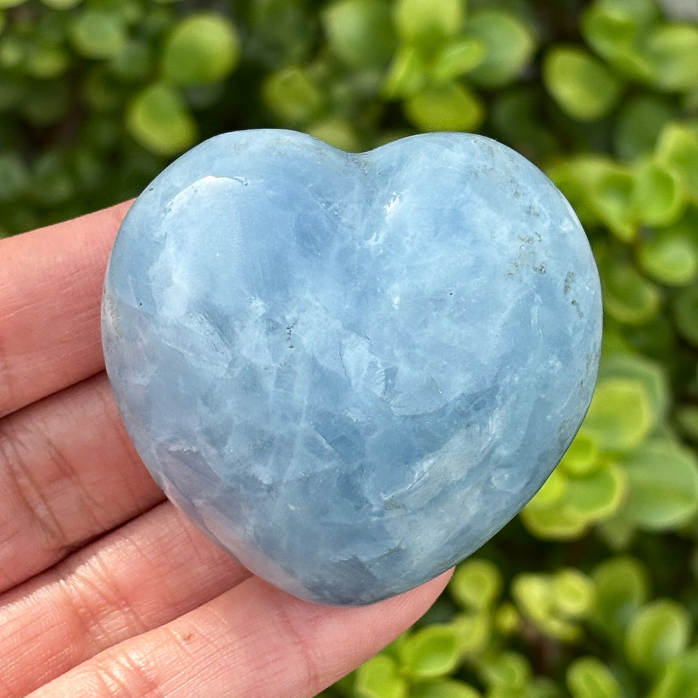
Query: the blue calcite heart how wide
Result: 56 mm
